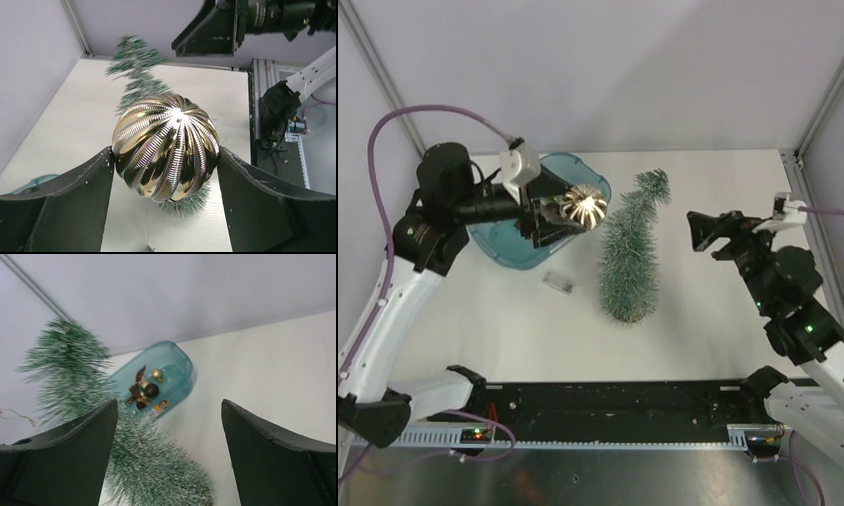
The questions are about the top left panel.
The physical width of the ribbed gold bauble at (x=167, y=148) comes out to 3 inches.
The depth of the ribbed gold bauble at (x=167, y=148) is 5 inches.
